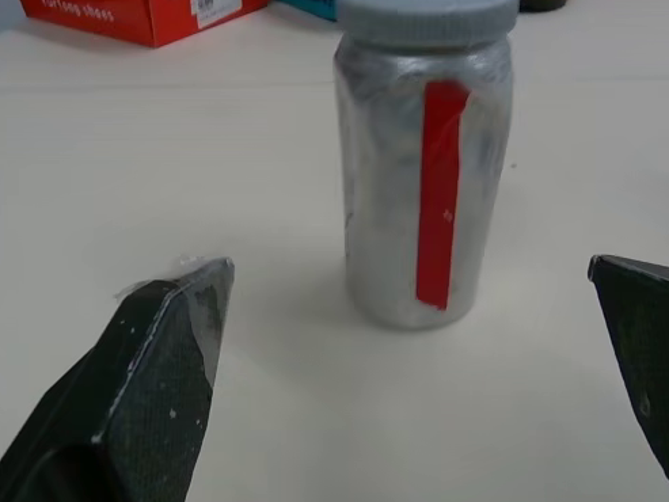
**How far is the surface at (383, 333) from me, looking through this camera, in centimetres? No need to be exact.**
Roughly 19 centimetres.

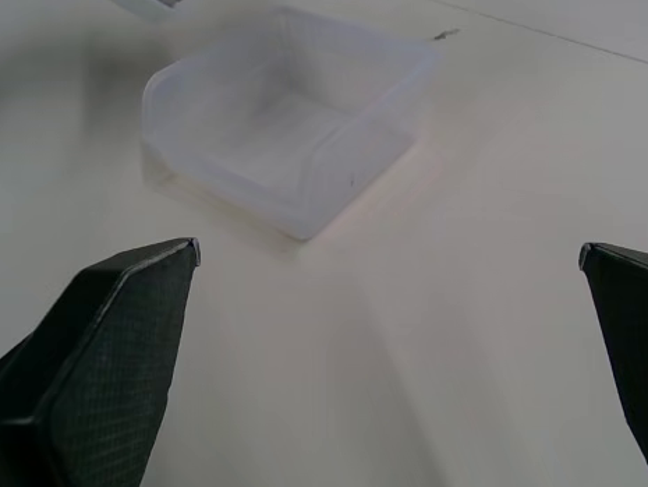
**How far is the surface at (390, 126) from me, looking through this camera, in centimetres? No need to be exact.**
Roughly 28 centimetres.

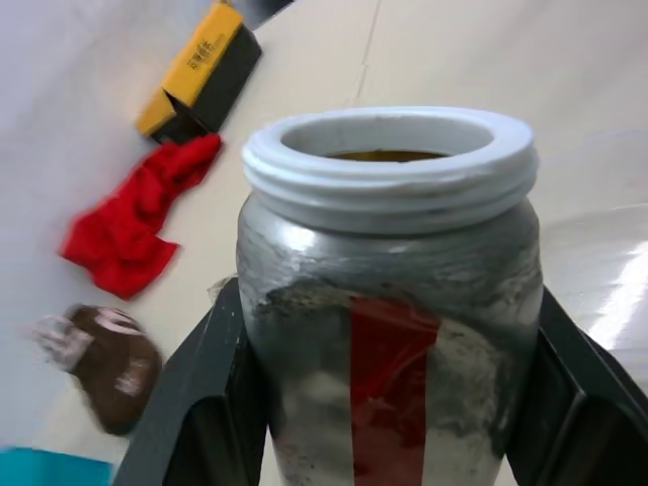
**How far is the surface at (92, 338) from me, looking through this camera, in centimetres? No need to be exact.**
Roughly 44 centimetres.

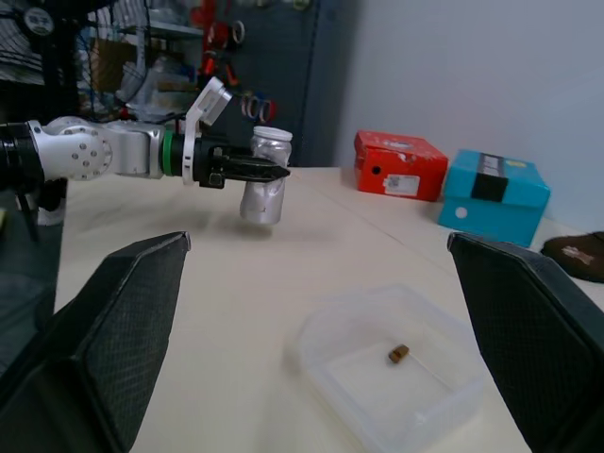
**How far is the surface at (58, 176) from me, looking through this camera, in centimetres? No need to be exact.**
Roughly 37 centimetres.

